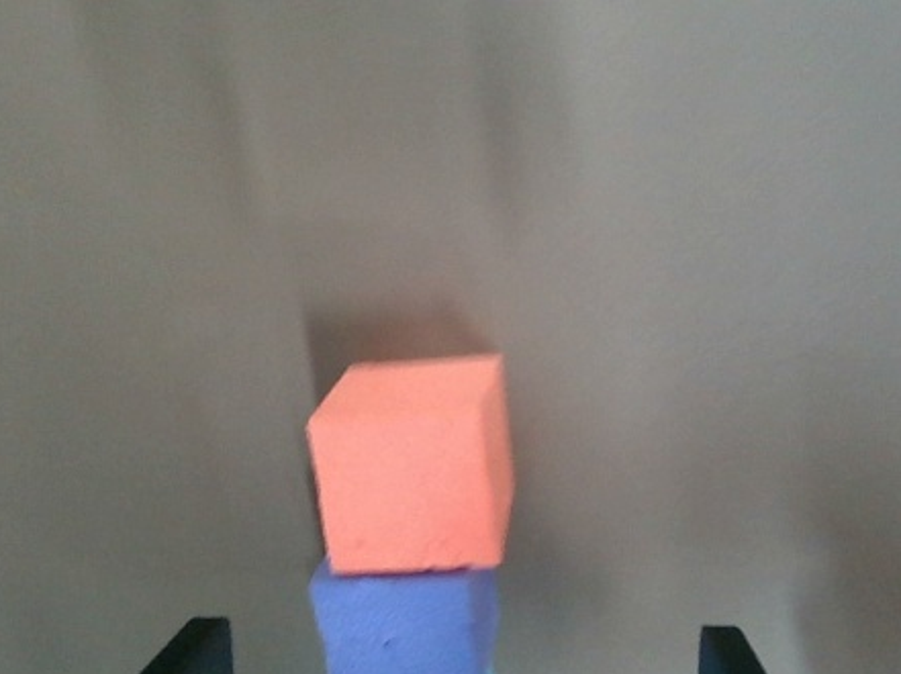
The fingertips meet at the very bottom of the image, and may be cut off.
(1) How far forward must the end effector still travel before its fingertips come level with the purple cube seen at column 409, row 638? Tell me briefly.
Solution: 123 millimetres or so.
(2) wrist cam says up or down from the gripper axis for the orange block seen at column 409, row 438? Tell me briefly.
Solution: Move the hand up.
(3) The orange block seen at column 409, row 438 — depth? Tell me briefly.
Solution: About 264 millimetres from the camera.
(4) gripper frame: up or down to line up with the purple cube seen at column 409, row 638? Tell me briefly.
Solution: It's down in the gripper's frame.
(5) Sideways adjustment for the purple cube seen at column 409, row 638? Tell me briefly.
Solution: Approximately 29 millimetres left.
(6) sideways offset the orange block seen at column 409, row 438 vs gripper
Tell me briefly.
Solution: It's 26 millimetres left.
